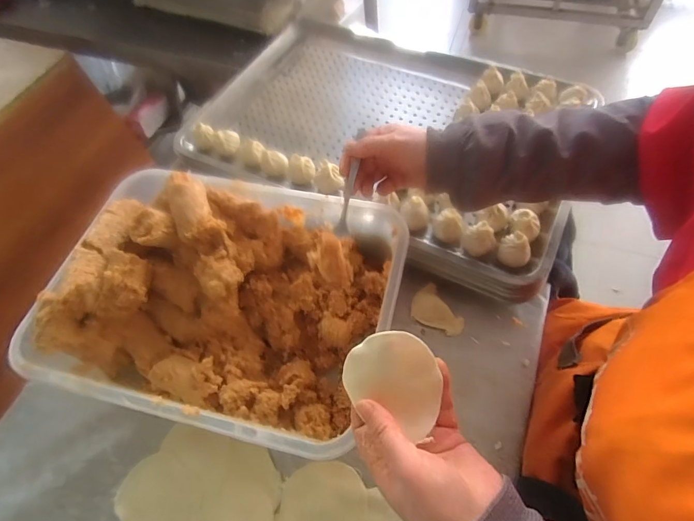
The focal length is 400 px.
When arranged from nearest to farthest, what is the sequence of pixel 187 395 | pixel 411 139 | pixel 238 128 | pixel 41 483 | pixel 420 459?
pixel 420 459 < pixel 411 139 < pixel 187 395 < pixel 41 483 < pixel 238 128

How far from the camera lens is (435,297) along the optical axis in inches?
21.15

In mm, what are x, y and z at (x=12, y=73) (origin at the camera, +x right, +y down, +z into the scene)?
(-688, -388, 821)

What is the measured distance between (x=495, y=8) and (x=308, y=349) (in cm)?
206.8

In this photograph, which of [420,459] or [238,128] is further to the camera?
[238,128]

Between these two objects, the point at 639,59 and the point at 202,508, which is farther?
the point at 639,59

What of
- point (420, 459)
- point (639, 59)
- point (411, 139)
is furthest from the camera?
point (639, 59)

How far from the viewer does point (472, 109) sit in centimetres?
58.7

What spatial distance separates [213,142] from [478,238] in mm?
422

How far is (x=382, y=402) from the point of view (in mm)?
321

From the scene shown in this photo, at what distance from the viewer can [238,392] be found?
1.457ft

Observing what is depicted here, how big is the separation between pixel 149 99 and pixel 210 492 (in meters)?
1.753

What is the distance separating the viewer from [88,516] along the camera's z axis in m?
0.468

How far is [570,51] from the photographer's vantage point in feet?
6.038

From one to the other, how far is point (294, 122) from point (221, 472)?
0.508 metres

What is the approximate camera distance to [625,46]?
1.791 meters

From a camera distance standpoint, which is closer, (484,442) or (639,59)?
(484,442)

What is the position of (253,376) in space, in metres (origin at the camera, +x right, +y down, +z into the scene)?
(-0.109, 0.134, 0.481)

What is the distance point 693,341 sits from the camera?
22.5 cm

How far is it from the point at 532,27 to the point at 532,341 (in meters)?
1.942

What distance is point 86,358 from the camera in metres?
0.464

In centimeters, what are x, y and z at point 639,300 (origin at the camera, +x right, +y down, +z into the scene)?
(96.6, 12.8, 128.6)

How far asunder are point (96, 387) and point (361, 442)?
267mm
